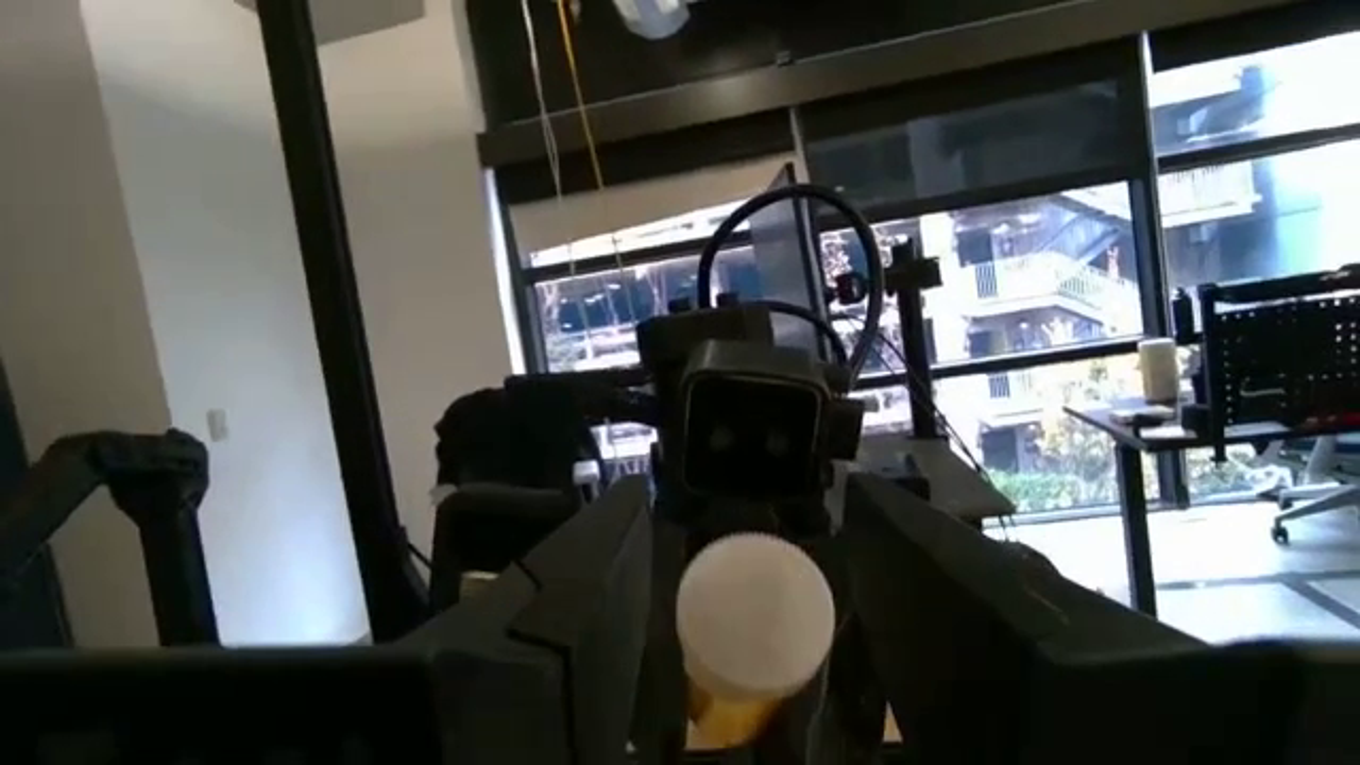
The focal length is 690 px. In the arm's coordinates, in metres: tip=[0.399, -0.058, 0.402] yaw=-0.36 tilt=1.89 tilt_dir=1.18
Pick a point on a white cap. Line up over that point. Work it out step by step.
White cap: pixel (755, 619)
Going straight down, the gripper lands at: (771, 615)
Error right in the image ~ -0.002 m
Error up in the image ~ 0.002 m
Image right, in the arm's axes = (cos(yaw), sin(yaw)) = (cos(-0.36), sin(-0.36)) = (0.936, -0.352)
Image up, in the arm's axes = (-sin(yaw), cos(yaw)) = (0.352, 0.936)
Move = error right * image right + error up * image up = -0.002 * (0.936, -0.352) + 0.002 * (0.352, 0.936) = (-0.001, 0.003) m
New position = tip + move = (0.399, -0.058) + (-0.001, 0.003) = (0.398, -0.055) m
Length of the move = sqrt((-0.001)**2 + 0.003**2) = 0.003 m
Lined up to begin with (within 0.02 m)? 0.003 < 0.02, so yes
